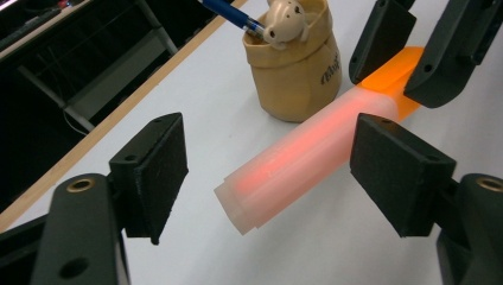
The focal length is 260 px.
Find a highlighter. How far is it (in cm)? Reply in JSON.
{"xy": [281, 173], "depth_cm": 10.5}
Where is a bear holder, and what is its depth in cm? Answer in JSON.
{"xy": [294, 59], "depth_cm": 19.2}
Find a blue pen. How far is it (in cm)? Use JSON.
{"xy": [248, 23], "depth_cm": 21.1}
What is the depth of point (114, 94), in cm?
161.9
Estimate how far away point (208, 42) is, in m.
0.451
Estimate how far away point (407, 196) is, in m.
0.073
